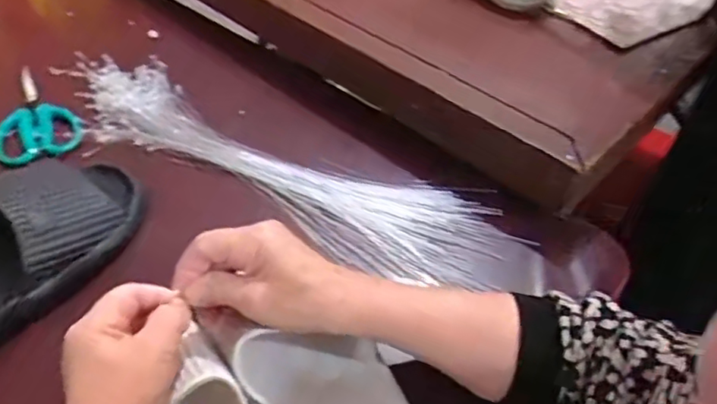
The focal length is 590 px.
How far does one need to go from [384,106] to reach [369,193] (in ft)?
0.39

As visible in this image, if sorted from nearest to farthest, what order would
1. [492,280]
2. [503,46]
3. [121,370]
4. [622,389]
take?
[121,370] < [622,389] < [492,280] < [503,46]

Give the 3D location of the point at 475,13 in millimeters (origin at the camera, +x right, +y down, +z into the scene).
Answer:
(137, -221, 690)

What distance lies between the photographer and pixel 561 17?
691 mm

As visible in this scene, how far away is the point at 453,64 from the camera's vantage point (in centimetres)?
61.7

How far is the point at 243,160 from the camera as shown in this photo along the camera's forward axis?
2.000 feet

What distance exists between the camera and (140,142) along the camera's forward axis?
62.4 cm

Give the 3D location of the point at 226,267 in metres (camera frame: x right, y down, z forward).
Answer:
(-0.089, 0.044, 0.401)

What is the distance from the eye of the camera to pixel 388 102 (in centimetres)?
64.1

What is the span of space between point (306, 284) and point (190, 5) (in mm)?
603

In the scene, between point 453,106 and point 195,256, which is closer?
point 195,256

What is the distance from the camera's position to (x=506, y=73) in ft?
2.04

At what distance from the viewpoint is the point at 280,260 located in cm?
38.9

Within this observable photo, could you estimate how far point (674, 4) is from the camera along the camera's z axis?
0.73 meters

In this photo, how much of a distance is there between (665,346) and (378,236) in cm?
25.7

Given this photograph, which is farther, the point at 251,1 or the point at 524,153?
the point at 251,1

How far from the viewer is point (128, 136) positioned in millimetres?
631

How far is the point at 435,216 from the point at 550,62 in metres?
0.22

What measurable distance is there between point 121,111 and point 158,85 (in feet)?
0.20

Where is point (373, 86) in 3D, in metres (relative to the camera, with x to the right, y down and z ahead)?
(0.016, -0.125, 0.641)

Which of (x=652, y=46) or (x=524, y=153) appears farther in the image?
(x=652, y=46)

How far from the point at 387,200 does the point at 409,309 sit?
0.20 m

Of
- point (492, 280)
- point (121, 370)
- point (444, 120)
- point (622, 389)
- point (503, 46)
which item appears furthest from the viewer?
point (503, 46)
